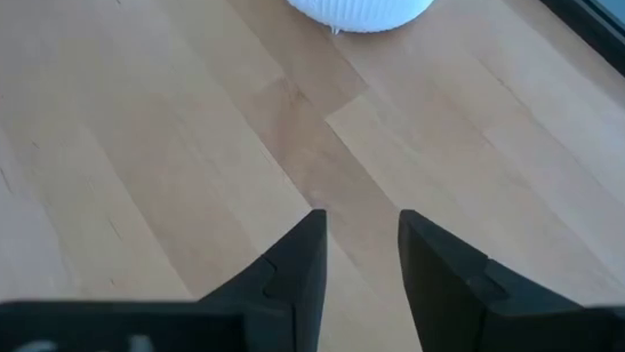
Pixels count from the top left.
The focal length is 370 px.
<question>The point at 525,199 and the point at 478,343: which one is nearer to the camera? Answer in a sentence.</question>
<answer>The point at 478,343 is in front.</answer>
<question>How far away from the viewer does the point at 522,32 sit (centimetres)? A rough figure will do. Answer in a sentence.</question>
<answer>I'd estimate 32 centimeters.</answer>
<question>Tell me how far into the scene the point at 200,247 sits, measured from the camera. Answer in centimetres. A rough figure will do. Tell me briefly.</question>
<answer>Approximately 24 centimeters.</answer>
